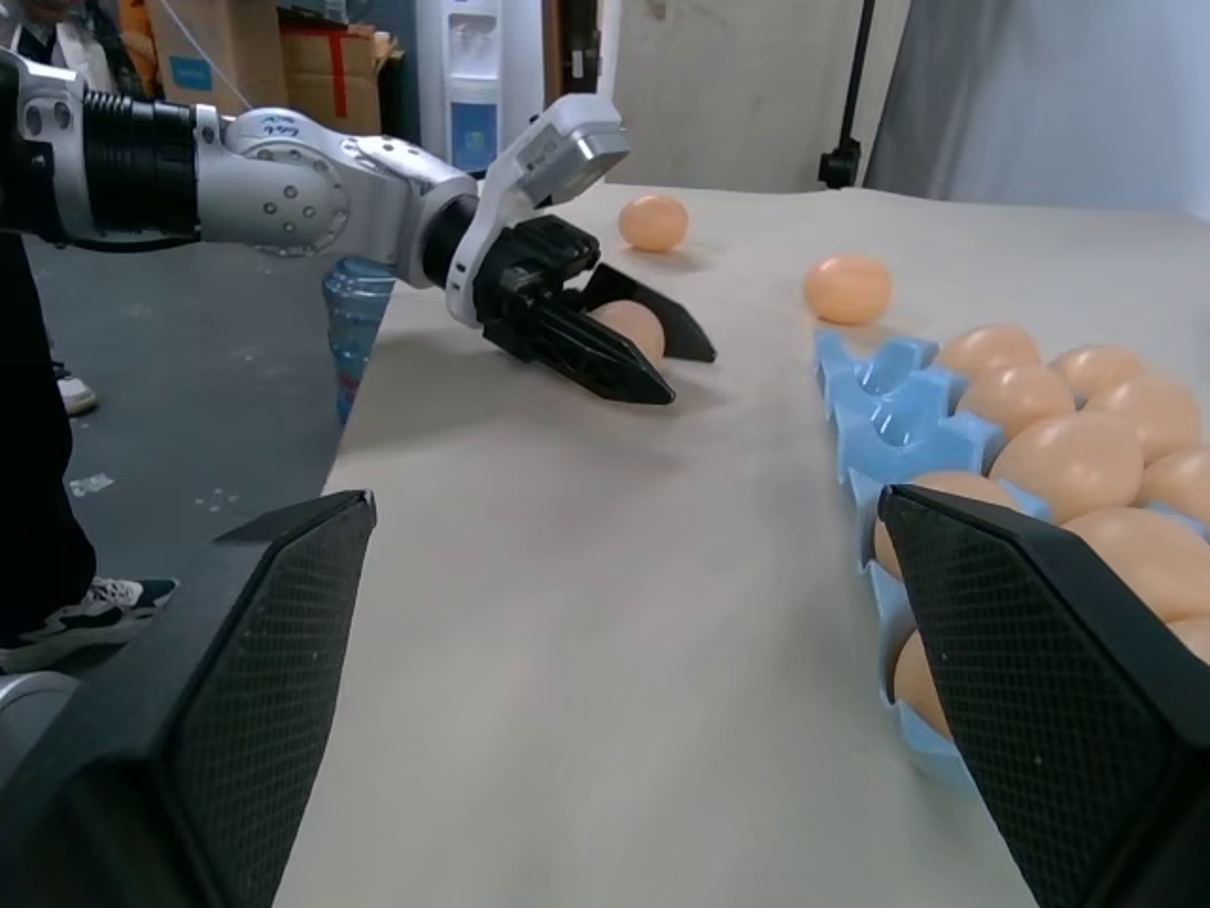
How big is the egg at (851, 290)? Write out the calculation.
True span ≈ 4.9 cm
Edge pixels: (806, 290), (891, 290)
Apparent span = 891 - 806 = 85 px
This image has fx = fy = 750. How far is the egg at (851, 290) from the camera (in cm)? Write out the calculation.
Distance = focal length × true span / apparent span = 750 × 4.9 / 85 = 43.2 cm
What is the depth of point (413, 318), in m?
0.436
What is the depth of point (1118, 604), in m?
0.068
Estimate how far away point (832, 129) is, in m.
1.208
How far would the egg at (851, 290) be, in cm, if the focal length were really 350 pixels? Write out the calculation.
Distance = focal length × true span / apparent span = 350 × 4.9 / 85 = 20.2 cm
